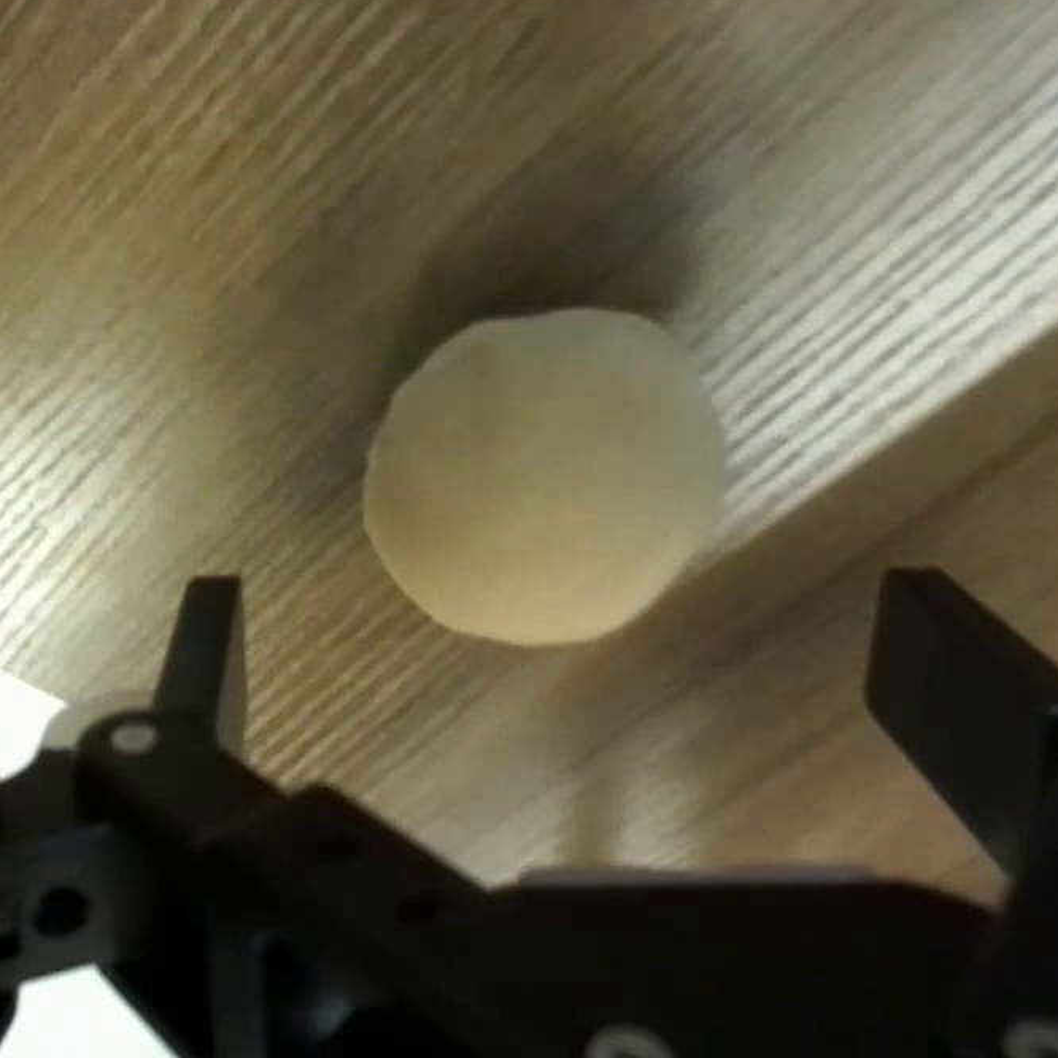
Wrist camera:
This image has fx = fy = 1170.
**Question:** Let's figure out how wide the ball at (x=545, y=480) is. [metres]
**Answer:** Best guess: 0.051 m.

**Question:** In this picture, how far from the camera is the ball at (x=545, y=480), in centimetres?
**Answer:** Maybe 15.0 cm.

